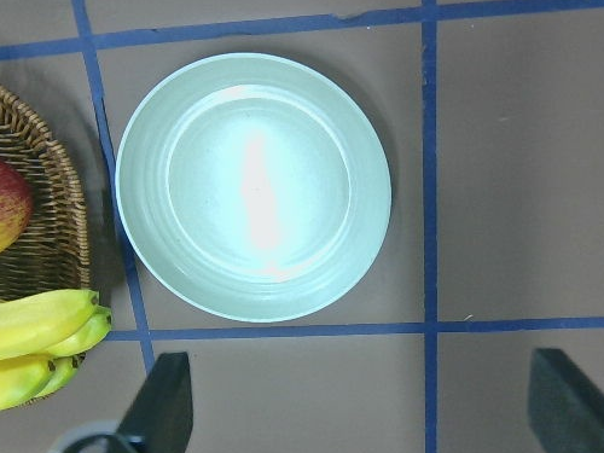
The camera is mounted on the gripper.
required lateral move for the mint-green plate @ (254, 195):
Left.
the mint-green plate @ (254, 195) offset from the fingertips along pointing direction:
0.262 m.
